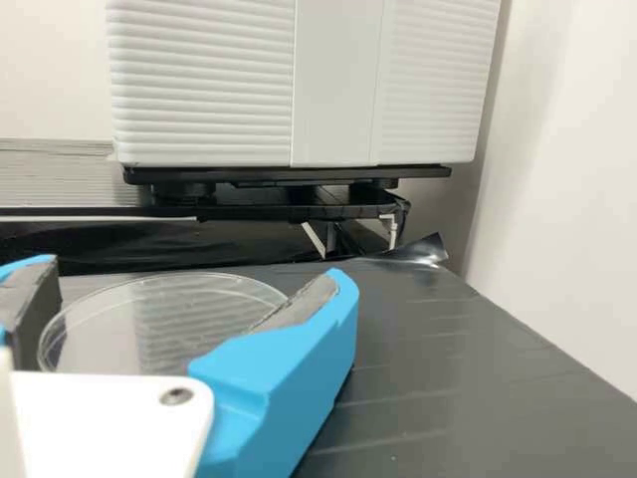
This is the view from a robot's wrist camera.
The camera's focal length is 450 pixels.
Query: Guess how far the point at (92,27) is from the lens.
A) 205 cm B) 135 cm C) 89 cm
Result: C
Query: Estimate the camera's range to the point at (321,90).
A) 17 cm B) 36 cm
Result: B
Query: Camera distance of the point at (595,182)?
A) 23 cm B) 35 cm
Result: B
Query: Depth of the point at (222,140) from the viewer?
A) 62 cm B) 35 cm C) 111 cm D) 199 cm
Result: B
